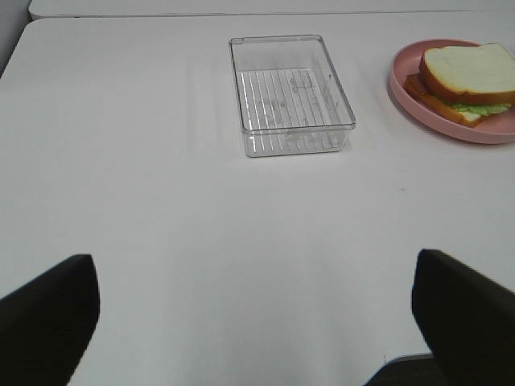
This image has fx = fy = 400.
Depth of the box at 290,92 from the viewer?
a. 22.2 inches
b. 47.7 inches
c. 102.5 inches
a
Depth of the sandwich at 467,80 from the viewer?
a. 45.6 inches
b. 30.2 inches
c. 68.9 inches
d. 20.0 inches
d
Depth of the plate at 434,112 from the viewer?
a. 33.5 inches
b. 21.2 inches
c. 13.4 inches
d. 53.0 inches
b
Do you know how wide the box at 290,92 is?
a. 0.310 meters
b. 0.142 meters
b
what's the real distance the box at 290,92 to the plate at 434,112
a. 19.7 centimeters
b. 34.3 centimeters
a
